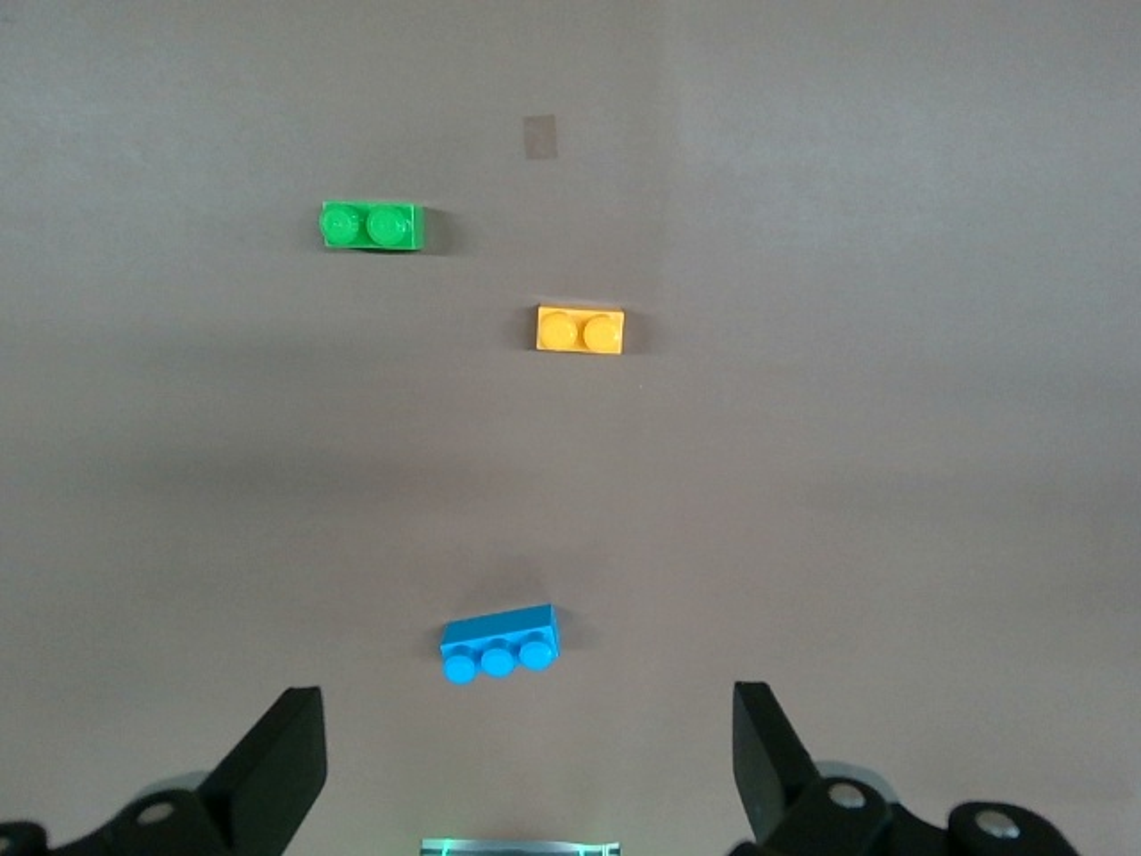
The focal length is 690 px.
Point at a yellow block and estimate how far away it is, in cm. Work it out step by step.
Pixel: (580, 330)
Edge pixels: (536, 327), (620, 332)
Size in the image = sqrt((620 - 536)**2 + (332 - 327)**2) = 84 px
Actual size ~ 6.1 cm
Distance from the camera = focal length * actual size / size in the image = 690 * 6.1 / 84 = 50.1 cm
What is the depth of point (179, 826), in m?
0.10
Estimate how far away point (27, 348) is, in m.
0.53
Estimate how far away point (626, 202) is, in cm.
51.6
